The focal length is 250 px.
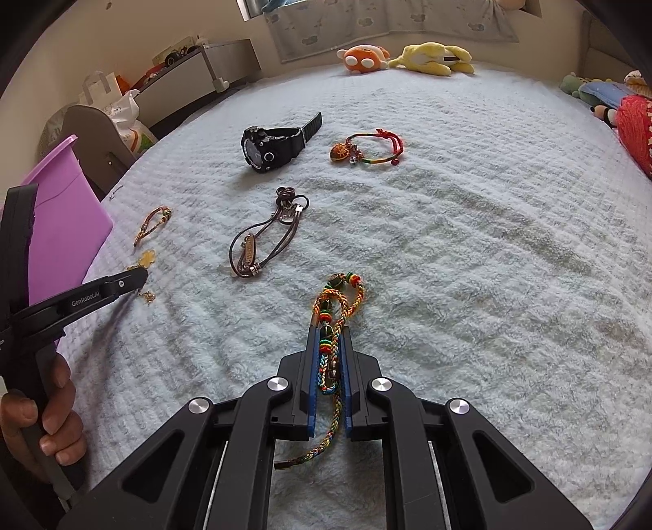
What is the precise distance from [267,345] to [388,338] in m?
0.061

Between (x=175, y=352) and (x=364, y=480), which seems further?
(x=175, y=352)

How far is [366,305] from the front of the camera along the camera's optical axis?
0.410 ft

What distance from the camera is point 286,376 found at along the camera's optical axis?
8.4 cm

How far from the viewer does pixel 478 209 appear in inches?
5.74

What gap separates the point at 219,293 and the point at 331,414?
103 mm

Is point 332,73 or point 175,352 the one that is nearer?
point 175,352

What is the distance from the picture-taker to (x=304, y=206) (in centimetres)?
18.3

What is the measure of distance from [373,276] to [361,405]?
0.078 meters

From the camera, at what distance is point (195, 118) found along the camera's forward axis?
2.173 ft

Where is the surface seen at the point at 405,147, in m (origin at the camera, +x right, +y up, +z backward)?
(0.076, 0.128, -0.212)

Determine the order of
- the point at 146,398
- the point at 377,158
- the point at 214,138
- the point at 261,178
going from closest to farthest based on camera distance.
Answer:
the point at 146,398 < the point at 377,158 < the point at 261,178 < the point at 214,138

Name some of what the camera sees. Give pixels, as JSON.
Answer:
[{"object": "multicolour braided bracelet", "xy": [340, 302]}]

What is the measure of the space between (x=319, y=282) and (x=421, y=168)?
131 millimetres

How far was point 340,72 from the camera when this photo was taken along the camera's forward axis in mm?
610

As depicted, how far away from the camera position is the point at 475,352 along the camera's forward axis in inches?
3.81

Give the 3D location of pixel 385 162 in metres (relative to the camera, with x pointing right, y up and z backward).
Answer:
(0.050, 0.100, -0.197)

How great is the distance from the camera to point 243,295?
0.146 meters
